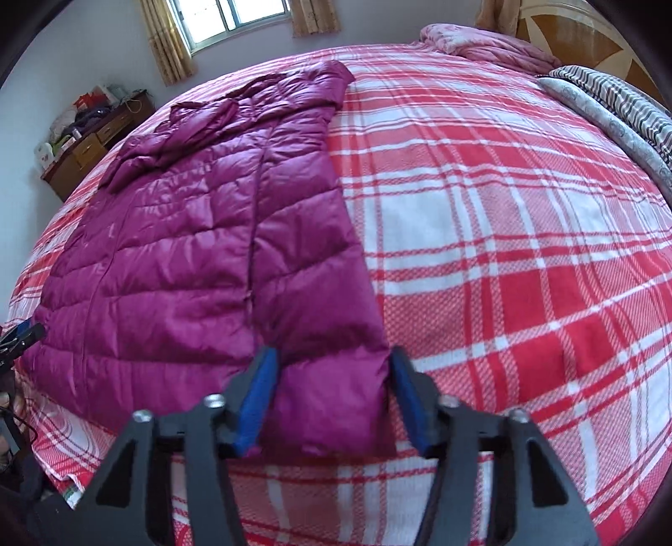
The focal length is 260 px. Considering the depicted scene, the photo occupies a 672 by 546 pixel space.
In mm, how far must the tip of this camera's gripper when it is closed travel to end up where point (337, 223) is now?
70

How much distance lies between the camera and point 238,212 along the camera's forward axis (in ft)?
0.50

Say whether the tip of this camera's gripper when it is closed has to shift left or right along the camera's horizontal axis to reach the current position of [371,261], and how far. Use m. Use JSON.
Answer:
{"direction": "right", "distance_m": 0.022}

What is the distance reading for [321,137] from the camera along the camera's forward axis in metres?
0.19

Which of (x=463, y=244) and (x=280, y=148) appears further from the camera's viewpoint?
(x=280, y=148)

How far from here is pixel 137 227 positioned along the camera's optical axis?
17.5 cm

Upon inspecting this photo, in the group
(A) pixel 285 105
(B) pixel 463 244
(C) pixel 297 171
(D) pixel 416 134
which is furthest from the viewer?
(A) pixel 285 105

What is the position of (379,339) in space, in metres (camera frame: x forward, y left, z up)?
(0.107, -0.022, -0.022)

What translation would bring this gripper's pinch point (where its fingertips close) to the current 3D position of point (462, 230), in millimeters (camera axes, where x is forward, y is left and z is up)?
(5, -77, 70)

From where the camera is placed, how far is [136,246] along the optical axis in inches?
6.39

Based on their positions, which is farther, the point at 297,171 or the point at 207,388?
the point at 297,171

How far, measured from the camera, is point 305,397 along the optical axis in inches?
3.97

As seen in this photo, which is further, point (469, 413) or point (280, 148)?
point (280, 148)

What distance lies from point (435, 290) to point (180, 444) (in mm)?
128

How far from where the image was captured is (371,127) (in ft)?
0.70

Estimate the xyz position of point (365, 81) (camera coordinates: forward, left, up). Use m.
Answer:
(0.332, -0.063, 0.349)

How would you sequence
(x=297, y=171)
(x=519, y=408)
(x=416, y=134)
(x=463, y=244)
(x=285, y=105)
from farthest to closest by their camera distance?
(x=285, y=105) > (x=416, y=134) > (x=297, y=171) > (x=463, y=244) > (x=519, y=408)

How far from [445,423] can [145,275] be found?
18.5cm

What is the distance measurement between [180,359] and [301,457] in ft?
0.26

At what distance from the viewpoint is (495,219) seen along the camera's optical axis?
134mm

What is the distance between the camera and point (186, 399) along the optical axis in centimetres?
10.4

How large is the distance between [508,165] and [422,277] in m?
0.14

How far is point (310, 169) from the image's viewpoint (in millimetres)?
161

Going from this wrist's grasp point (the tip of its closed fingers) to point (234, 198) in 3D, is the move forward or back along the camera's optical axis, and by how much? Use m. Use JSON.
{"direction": "forward", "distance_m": 0.030}

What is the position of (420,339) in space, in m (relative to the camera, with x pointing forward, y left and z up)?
(0.115, -0.043, -0.025)

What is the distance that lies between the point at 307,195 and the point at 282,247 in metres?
0.04
